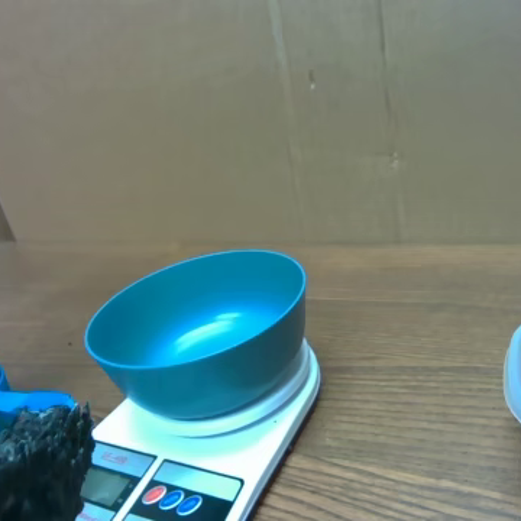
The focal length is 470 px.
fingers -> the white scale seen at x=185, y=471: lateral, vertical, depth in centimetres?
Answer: 9.3 centimetres left; 18.7 centimetres down; 15.2 centimetres forward.
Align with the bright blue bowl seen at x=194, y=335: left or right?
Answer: Left.
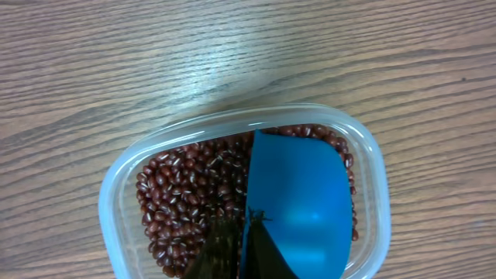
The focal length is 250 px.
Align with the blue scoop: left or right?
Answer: Right.
